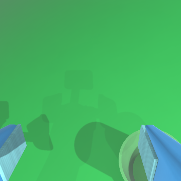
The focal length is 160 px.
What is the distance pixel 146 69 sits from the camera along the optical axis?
1.080ft

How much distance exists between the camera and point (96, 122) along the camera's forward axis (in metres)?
0.304

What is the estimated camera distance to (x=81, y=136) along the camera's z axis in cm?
30.0

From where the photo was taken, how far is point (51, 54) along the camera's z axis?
49.2 centimetres

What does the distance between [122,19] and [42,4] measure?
47.6 centimetres

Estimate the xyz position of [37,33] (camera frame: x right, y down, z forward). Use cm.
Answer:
(-20.2, -21.6, 59.9)

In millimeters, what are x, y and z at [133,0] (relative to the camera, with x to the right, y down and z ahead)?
(137, -285, 490)

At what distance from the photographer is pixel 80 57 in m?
0.429

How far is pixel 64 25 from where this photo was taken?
559 millimetres

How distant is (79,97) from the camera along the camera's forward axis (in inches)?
13.96

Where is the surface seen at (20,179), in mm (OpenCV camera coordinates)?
(-131, 168, 297)

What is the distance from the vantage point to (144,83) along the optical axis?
12.28 inches

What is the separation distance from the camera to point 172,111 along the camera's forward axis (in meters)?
0.262
